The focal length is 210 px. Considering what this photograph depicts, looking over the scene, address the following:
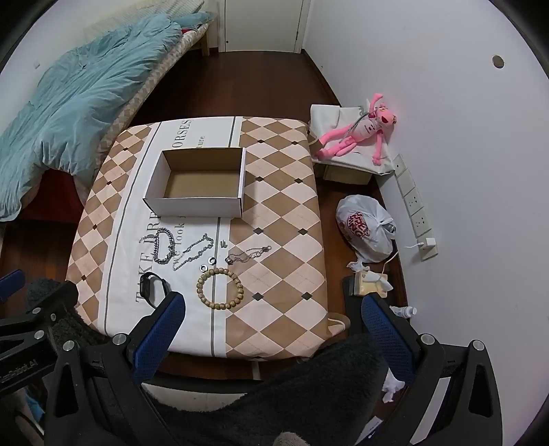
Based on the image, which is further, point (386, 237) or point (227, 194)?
point (386, 237)

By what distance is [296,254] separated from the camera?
384mm

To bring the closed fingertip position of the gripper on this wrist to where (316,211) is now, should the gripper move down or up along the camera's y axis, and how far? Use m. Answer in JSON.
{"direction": "up", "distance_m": 0.082}

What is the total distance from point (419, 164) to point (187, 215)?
0.792m

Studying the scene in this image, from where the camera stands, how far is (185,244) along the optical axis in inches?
14.62

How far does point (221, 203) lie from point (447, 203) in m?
0.681

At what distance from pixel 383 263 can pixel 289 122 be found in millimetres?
708

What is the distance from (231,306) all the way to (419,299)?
0.727 m

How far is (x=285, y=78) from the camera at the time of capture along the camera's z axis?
1468 millimetres

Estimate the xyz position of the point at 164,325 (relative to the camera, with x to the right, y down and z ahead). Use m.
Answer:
(-0.049, 0.041, 0.080)

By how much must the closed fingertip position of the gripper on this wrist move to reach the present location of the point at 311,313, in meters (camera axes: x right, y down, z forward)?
(0.065, 0.101, 0.214)

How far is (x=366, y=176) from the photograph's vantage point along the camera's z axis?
889 millimetres

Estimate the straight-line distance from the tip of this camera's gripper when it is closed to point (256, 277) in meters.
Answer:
0.237

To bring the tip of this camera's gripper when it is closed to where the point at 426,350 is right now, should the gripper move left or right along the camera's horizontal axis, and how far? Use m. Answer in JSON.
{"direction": "right", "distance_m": 0.055}

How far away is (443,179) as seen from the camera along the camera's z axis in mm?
517

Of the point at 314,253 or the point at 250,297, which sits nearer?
the point at 250,297

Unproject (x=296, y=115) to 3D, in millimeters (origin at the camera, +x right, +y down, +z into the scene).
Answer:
(155, -786, 1240)

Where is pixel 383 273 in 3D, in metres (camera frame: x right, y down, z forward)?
(0.440, 0.161, 0.753)

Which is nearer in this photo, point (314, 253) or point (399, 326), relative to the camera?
point (399, 326)

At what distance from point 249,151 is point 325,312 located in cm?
38.5

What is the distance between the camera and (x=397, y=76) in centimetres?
60.2

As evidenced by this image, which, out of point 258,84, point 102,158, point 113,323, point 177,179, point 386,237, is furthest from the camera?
point 258,84

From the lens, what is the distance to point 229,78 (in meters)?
1.405

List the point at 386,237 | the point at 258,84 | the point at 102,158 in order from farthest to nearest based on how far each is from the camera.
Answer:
the point at 258,84
the point at 386,237
the point at 102,158

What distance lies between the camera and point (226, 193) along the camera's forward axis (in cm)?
41.9

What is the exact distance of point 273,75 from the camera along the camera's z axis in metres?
1.468

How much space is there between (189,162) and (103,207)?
24.5 centimetres
